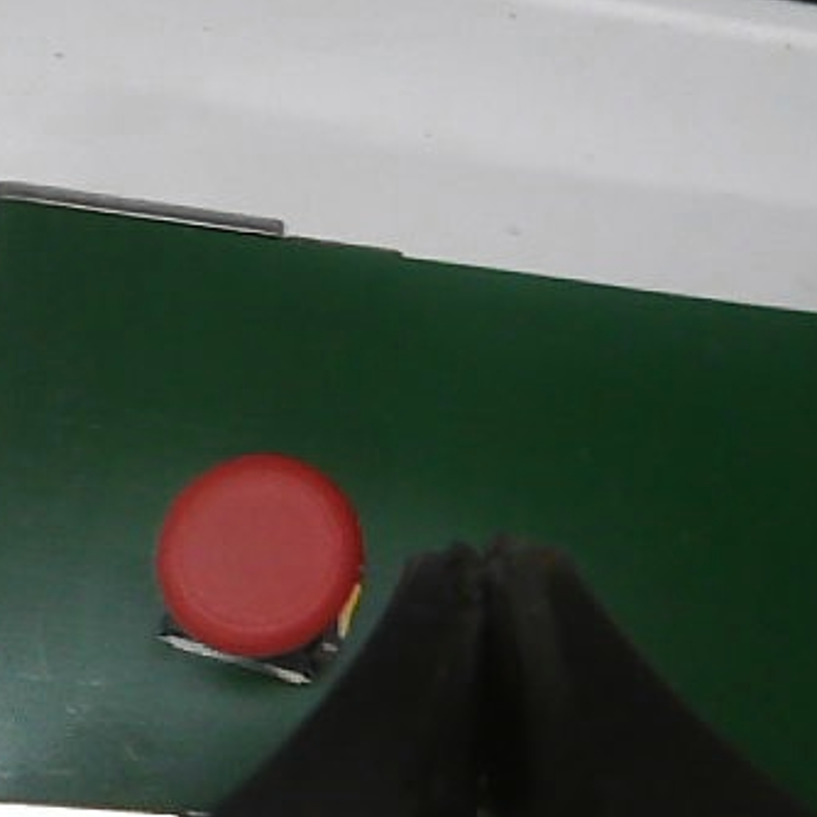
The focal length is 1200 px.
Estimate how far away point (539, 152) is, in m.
0.430
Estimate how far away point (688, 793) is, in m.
0.073
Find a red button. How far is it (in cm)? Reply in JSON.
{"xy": [262, 536], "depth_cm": 25.3}
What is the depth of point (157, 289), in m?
0.318
